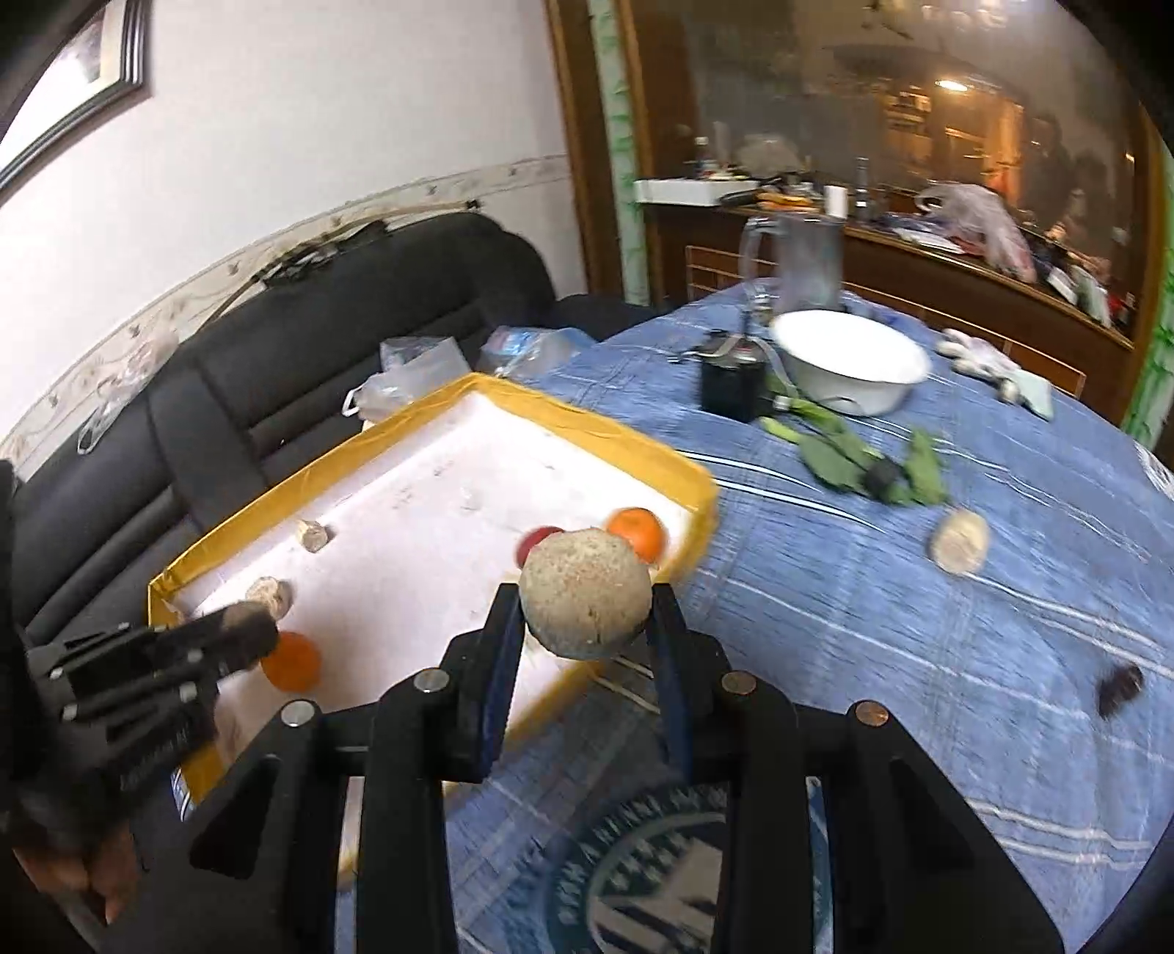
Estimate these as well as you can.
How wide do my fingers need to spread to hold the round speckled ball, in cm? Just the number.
3.1
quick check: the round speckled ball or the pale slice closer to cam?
round speckled ball
